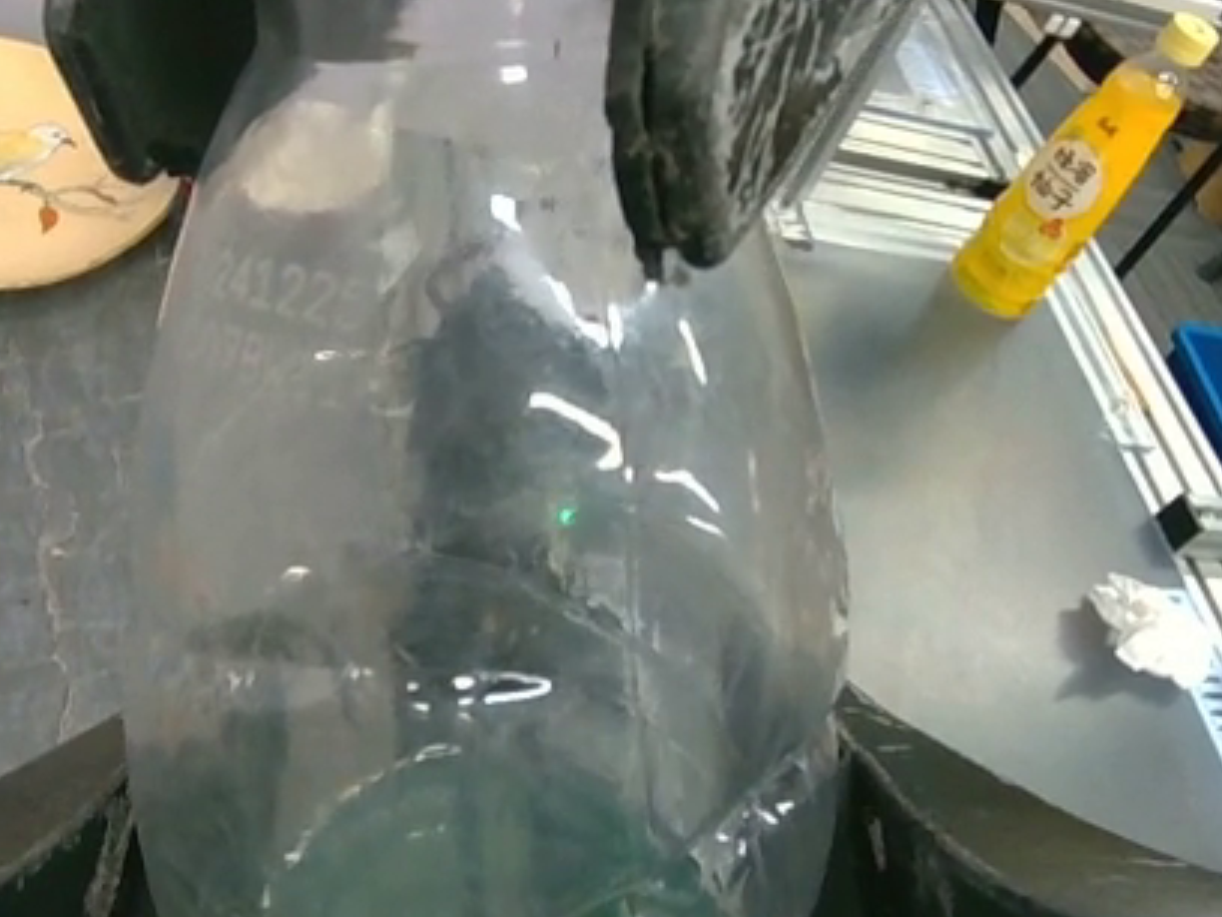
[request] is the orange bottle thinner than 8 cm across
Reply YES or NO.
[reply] YES
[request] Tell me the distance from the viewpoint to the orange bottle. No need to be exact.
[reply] 76 cm
